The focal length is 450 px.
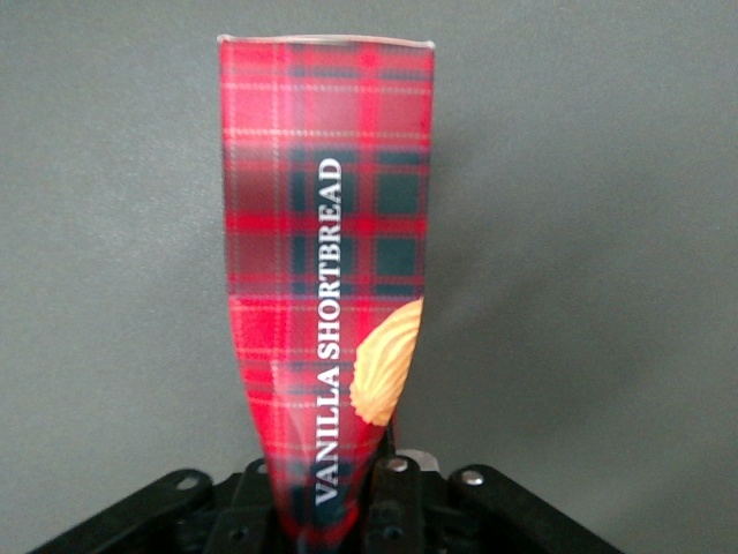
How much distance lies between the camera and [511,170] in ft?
0.608

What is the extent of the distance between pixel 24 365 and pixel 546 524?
0.683 feet

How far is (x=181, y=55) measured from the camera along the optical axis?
0.173 m

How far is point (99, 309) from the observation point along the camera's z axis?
187 millimetres

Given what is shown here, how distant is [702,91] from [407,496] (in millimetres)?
199

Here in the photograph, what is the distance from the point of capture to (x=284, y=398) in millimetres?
90

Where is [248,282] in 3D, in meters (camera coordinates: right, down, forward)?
(-0.024, 0.000, 0.087)

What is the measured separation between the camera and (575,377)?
202mm

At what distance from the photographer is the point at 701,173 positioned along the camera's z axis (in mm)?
189

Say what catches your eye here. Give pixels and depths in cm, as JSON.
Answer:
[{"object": "red cookie box", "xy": [329, 254], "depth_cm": 8.7}]

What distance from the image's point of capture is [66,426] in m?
0.194

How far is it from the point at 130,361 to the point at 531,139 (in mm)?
193

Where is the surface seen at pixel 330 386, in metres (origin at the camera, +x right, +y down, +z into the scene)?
(-0.008, 0.021, 0.090)

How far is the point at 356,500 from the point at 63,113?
7.11 inches

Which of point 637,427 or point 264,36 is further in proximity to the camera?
point 637,427

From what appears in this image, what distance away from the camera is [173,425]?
19.7 centimetres

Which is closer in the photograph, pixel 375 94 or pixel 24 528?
pixel 375 94
